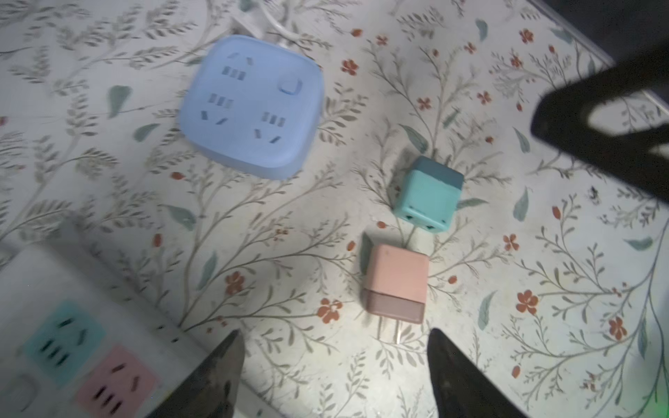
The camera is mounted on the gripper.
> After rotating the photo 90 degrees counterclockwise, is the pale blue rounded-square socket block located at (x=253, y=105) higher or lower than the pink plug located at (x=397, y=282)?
Lower
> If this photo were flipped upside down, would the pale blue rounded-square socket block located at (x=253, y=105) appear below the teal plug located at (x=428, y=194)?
Yes
